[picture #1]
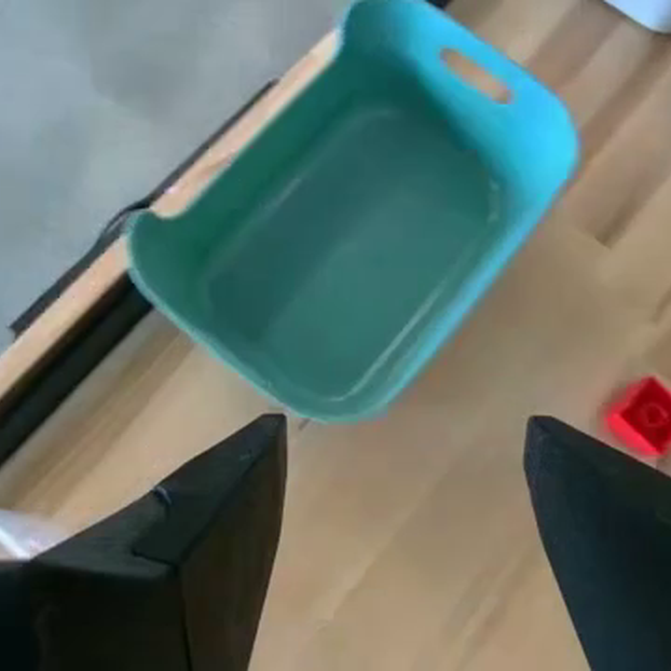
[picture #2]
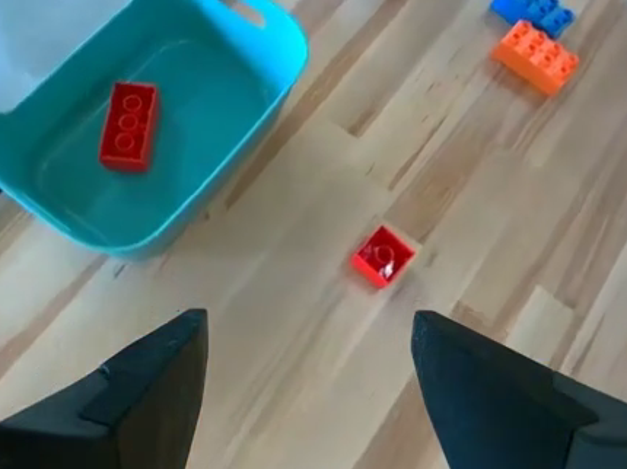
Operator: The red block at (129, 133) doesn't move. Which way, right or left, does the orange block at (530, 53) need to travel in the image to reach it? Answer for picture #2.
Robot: left
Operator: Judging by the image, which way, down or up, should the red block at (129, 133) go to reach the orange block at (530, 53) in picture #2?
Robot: up
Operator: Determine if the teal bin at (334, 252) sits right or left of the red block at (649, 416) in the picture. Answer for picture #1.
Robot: left
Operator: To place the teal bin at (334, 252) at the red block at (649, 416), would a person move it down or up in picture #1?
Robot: down
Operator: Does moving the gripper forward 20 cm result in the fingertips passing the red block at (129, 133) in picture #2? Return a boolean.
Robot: false
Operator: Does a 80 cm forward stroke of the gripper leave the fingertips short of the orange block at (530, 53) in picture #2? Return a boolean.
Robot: false
